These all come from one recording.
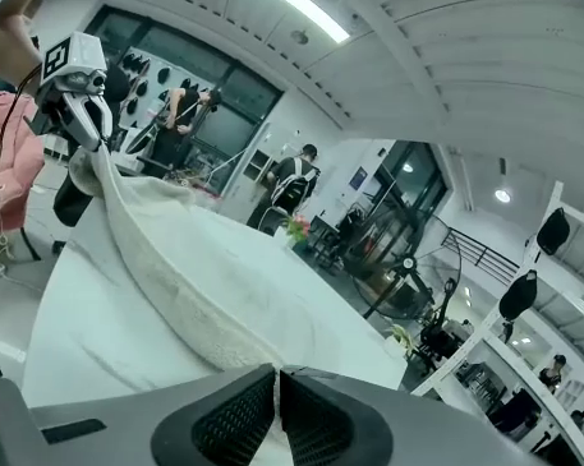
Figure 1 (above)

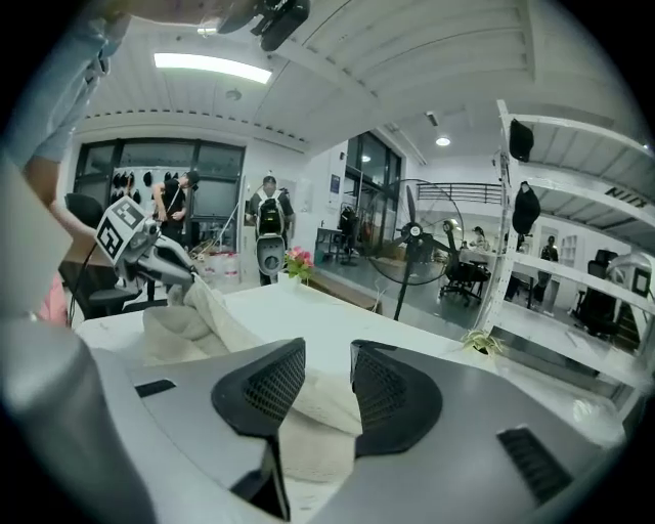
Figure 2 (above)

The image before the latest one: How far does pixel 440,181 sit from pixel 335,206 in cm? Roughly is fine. 453
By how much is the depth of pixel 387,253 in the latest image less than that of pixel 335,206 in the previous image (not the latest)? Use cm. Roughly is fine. 289
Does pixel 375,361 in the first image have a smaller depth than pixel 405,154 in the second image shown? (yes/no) yes
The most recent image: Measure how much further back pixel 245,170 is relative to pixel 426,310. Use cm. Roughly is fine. 84
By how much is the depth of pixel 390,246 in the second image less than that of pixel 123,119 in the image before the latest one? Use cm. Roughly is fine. 113
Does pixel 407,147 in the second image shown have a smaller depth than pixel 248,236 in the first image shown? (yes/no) no
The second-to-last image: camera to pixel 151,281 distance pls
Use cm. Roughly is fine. 15
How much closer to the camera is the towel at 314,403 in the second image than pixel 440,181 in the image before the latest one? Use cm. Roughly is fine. 555
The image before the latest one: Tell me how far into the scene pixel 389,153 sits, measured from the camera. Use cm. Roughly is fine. 450
